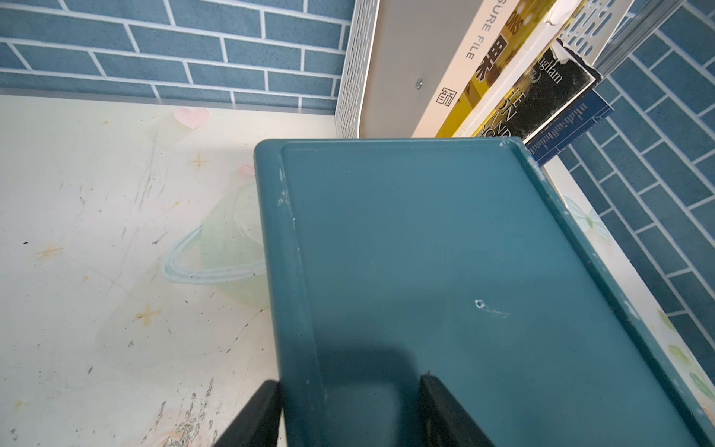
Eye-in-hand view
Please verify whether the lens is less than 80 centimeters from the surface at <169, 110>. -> yes
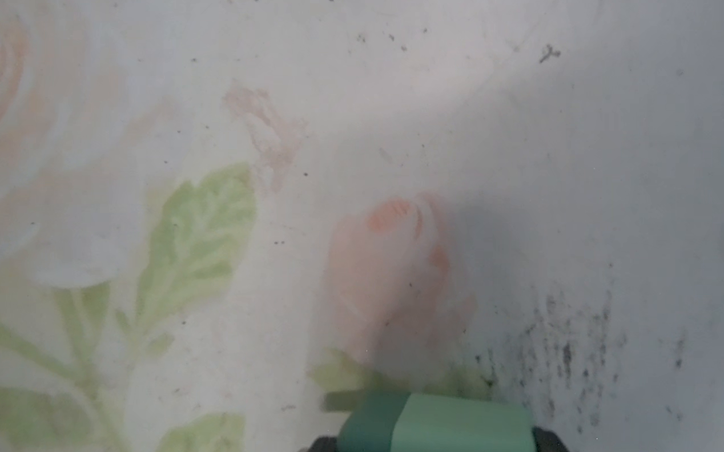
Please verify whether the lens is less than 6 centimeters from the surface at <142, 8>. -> no
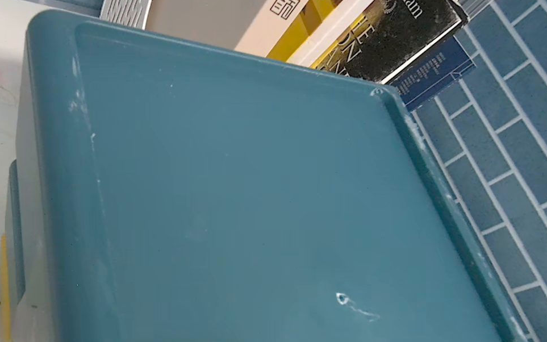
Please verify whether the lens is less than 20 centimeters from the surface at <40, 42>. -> yes
